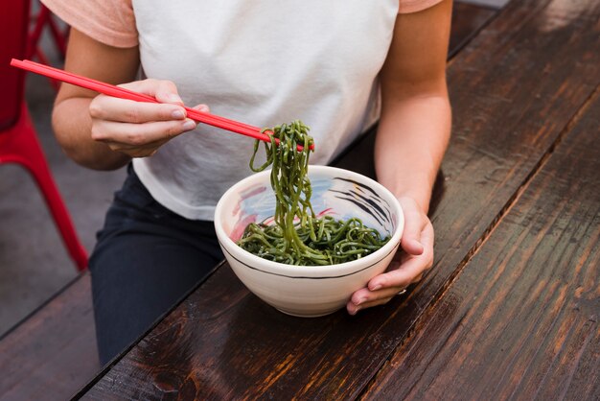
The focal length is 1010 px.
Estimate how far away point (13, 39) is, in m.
1.198
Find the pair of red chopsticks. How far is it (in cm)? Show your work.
Position in the image: (140, 99)
Opposite edges: (11, 61), (312, 148)
Size in the image = sqrt((312 - 11)^2 + (148 - 61)^2) = 313 px
Physical size ≈ 24.4 cm
Distance from the camera = focal length * physical size / size in the image = 1010 * 24.4 / 313 = 78.7 cm
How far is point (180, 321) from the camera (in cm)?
79.3
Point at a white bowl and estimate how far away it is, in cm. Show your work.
Position in the image: (309, 279)
Opposite edges: (224, 252), (403, 225)
Size in the image = sqrt((403 - 224)^2 + (252 - 225)^2) = 181 px
Physical size ≈ 14.0 cm
Distance from the camera = focal length * physical size / size in the image = 1010 * 14.0 / 181 = 78.1 cm
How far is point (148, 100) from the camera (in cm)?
79.4
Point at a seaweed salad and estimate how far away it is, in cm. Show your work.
Position in the image: (299, 212)
Opposite edges: (263, 129), (328, 264)
Size in the image = sqrt((328 - 263)^2 + (264 - 129)^2) = 150 px
Physical size ≈ 12.0 cm
Distance from the camera = focal length * physical size / size in the image = 1010 * 12.0 / 150 = 80.8 cm
